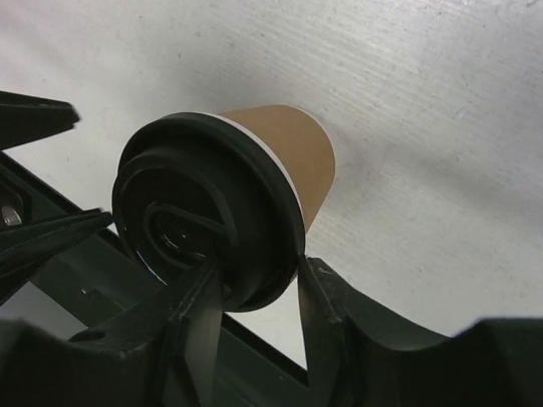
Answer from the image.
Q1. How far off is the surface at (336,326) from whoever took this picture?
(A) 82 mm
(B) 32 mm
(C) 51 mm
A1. A

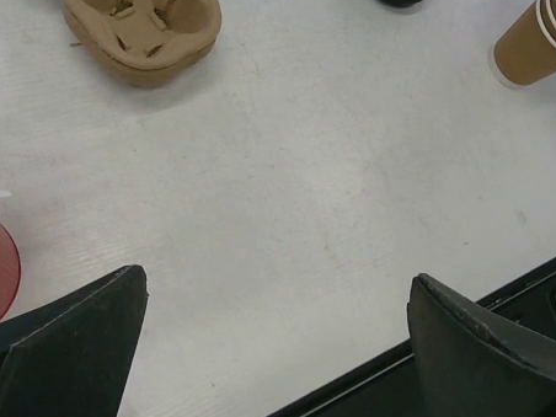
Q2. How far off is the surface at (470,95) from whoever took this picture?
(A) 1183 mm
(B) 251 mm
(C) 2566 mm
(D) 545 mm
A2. D

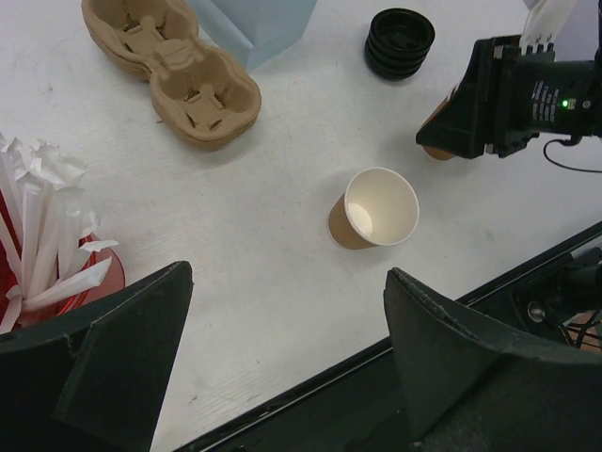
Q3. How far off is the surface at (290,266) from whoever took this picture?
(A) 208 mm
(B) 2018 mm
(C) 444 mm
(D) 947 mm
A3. C

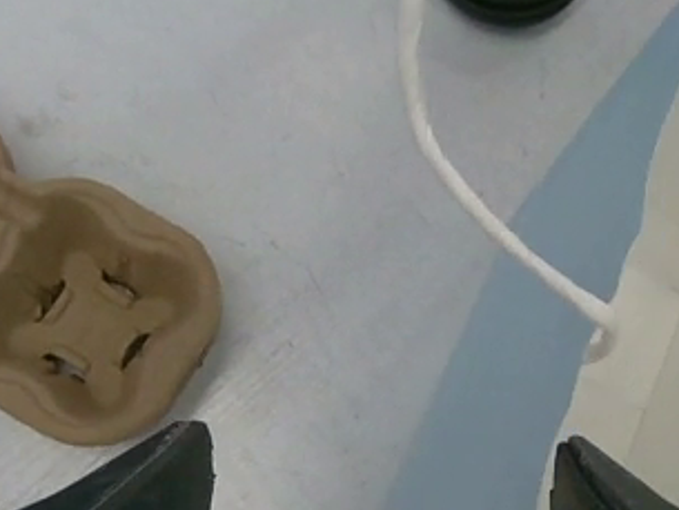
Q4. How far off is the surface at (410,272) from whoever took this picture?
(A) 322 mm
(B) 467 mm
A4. B

